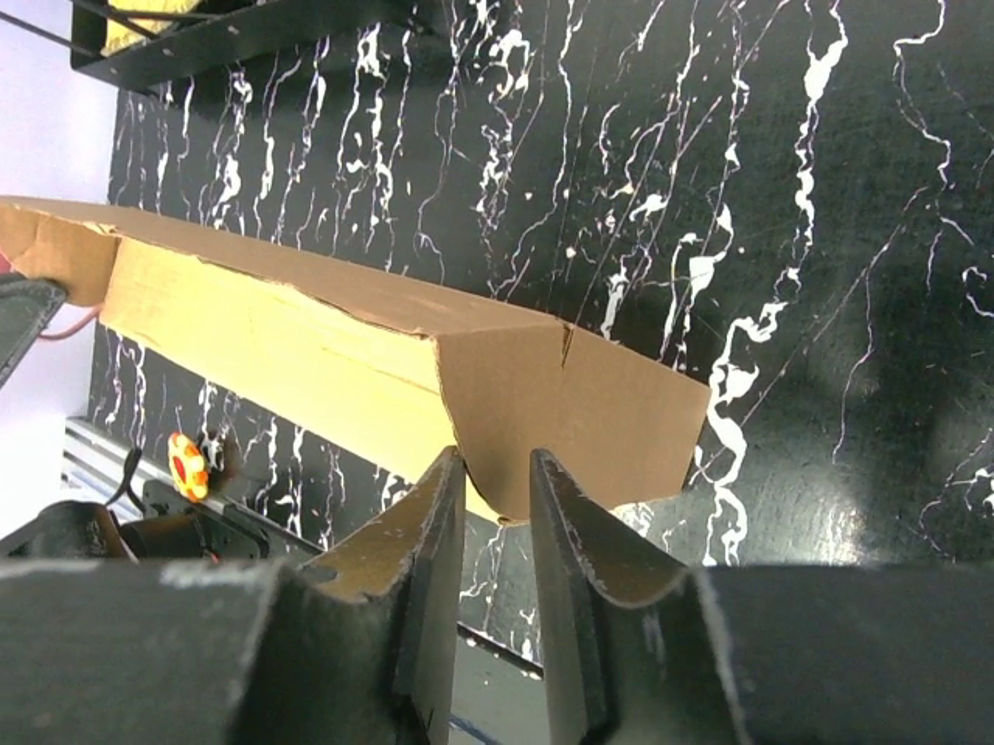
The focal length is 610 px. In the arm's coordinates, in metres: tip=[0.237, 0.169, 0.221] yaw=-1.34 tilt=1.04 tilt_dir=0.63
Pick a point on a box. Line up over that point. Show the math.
Box: pixel (471, 357)
Spot straight below the gripper: (720, 429)
Gap right in the picture: about -0.001 m
Gap up in the picture: about 0.024 m
Picture right, in the arm's axes = (cos(yaw), sin(yaw)) = (cos(-1.34), sin(-1.34)) = (0.229, -0.973)
Picture up, in the arm's axes = (-sin(yaw), cos(yaw)) = (0.973, 0.229)
Move = gap right * picture right + gap up * picture up = -0.001 * (0.229, -0.973) + 0.024 * (0.973, 0.229) = (0.023, 0.006) m
Goal = tip + move = (0.237, 0.169) + (0.023, 0.006) = (0.260, 0.175) m
Distance to move = sqrt(0.023^2 + 0.006^2) = 0.024 m
Lined up before the move (within 0.02 m)? 0.024 >= 0.02, so no
